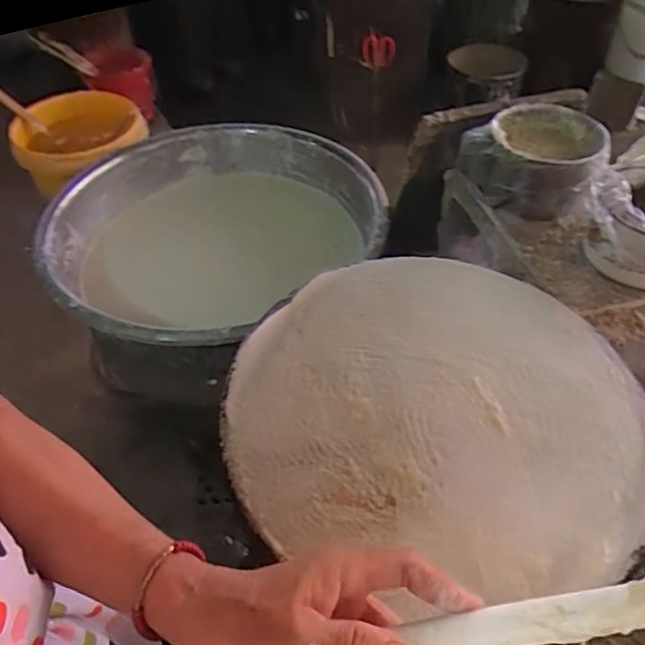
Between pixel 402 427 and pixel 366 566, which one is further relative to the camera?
pixel 402 427

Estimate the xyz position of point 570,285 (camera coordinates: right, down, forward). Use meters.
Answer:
(0.300, -0.045, 0.680)

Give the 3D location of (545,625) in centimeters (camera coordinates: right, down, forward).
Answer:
(11.2, 15.2, 28.2)

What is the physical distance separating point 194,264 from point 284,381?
67.7 centimetres

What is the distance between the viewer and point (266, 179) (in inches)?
45.59

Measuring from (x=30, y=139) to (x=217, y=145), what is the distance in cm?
40.2

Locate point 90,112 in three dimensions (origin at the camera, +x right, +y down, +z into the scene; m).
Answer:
(-0.482, -0.437, 1.167)

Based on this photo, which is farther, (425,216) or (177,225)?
(177,225)

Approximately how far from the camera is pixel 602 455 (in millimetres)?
488

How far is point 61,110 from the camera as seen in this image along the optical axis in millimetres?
1159

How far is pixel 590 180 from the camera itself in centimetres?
71.2

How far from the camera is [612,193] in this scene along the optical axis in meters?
0.656

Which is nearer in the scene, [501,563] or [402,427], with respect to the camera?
[501,563]

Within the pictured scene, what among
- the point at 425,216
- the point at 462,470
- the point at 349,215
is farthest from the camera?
the point at 349,215

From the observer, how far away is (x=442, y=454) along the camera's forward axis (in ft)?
1.577

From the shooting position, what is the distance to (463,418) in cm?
49.9

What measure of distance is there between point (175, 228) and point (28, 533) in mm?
909

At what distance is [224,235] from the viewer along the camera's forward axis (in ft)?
3.828

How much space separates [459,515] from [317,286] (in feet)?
0.907

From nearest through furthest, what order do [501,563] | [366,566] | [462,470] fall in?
[366,566], [501,563], [462,470]

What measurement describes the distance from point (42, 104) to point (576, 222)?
104.4 centimetres

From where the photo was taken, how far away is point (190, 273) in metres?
1.139

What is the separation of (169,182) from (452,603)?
3.391 feet
